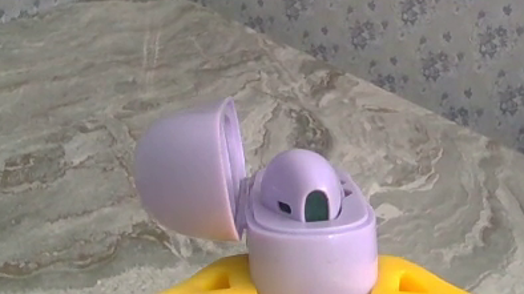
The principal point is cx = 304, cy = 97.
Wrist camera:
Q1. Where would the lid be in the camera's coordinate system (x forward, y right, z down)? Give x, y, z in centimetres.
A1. (7.6, -1.7, 0.8)

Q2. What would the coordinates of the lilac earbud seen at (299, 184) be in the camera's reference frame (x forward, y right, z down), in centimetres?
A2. (7.7, -0.1, 1.3)

